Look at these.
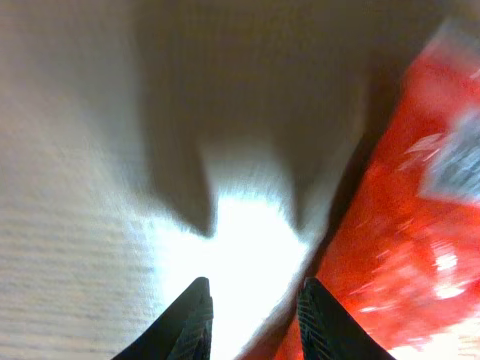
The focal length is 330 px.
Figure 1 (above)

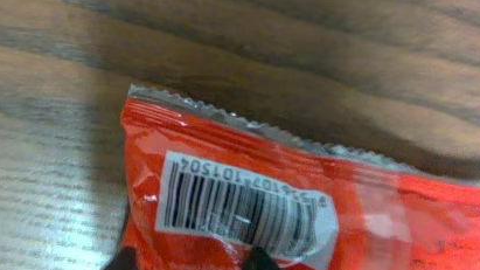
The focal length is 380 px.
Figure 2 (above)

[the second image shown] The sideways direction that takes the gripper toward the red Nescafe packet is right.
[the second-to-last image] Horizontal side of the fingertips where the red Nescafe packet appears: right
